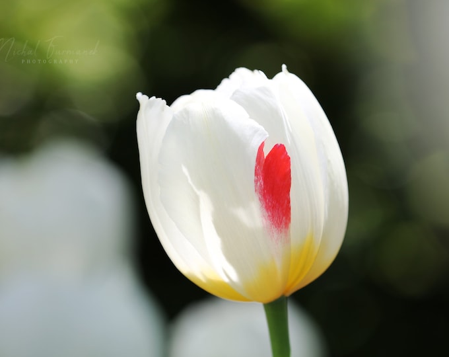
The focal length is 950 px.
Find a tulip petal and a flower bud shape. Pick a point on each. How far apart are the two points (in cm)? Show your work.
Tulip petal: pixel (326, 164), depth ~ 24.6 cm
Flower bud shape: pixel (243, 184), depth ~ 23.6 cm
Difference in the image plane ~ 2.2 cm
Depth difference = 24.6 - 23.6 = 1.0 cm
Total distance = sqrt(difference in the image plane**2 + depth difference**2) = sqrt(2.2**2 + 1.0**2) = 2.4 cm
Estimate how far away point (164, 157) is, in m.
0.239
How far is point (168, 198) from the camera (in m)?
0.241
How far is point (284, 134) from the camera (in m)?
0.243
